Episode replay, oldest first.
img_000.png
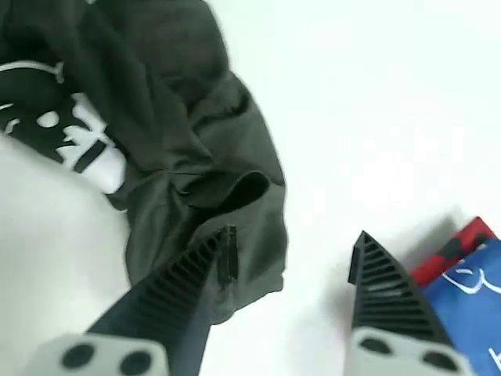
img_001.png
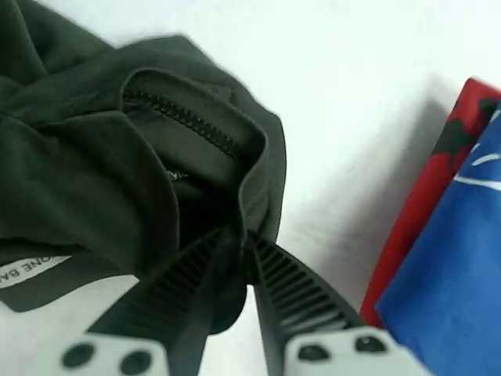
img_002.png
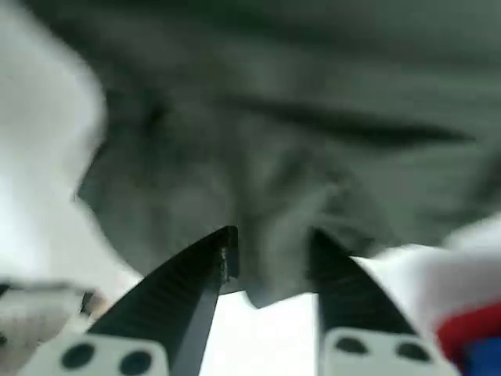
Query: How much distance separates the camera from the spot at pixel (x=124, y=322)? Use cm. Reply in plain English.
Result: Maybe 8.3cm.
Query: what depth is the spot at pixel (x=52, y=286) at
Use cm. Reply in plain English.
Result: 23.0cm from the camera.
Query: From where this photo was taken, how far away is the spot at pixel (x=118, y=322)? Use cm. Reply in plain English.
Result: Estimated at 8.3cm.
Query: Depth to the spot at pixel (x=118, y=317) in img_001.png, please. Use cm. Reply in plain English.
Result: About 8.6cm.
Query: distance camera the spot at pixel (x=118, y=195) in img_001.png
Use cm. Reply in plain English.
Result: It's about 13.9cm away.
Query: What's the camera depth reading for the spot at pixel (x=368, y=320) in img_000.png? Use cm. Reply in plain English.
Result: Looks like 8.7cm.
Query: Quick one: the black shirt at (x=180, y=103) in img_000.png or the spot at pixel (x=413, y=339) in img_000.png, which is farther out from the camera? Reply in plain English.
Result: The black shirt at (x=180, y=103) in img_000.png lies farther out.
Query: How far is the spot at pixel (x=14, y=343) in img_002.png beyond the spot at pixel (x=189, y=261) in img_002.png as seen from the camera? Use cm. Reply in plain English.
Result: 12.0cm behind.
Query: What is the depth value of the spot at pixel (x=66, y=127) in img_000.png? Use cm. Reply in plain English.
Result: Its depth is about 22.0cm.
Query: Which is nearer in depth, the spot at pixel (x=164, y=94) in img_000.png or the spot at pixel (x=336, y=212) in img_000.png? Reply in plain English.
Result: That's the spot at pixel (x=164, y=94) in img_000.png.
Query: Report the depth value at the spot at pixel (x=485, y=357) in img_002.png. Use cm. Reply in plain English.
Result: It's about 16.3cm away.
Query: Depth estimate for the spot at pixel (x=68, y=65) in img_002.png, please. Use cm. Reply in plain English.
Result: Close to 16.0cm.
